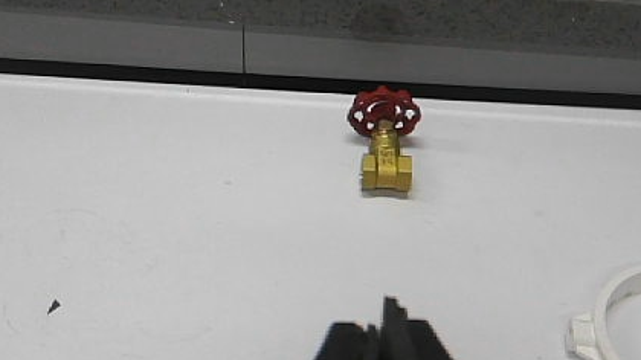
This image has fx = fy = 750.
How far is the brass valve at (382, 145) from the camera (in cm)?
54.4
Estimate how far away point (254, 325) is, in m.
0.417
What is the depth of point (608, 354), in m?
0.400
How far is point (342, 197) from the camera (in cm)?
50.6
